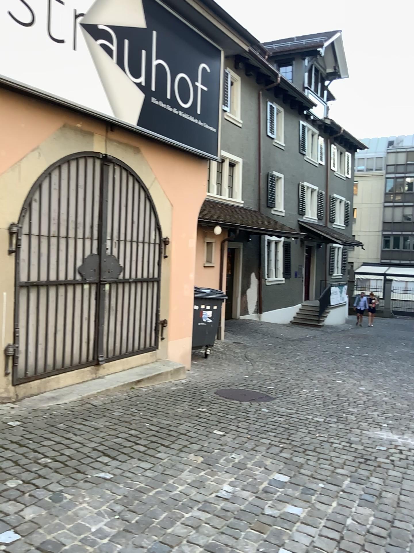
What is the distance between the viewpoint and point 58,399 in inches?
181

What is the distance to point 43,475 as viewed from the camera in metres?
2.92

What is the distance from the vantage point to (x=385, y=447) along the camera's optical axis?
158 inches

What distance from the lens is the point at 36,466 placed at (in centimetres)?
303

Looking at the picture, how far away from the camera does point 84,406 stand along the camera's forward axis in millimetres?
4465

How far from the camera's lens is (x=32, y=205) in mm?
4641

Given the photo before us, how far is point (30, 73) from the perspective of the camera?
425cm

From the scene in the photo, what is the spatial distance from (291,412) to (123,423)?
6.05ft

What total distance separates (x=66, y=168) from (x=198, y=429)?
3.04 m

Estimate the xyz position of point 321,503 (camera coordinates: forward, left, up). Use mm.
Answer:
(2908, -730, -1473)

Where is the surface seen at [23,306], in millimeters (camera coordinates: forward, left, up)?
(4641, 1845, -367)

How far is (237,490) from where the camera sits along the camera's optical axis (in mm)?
2973

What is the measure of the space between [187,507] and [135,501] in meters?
0.31

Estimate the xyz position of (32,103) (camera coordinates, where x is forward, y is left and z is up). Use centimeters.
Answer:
(453, 172, 164)

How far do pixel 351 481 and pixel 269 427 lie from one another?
116 cm

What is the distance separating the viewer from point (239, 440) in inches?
155
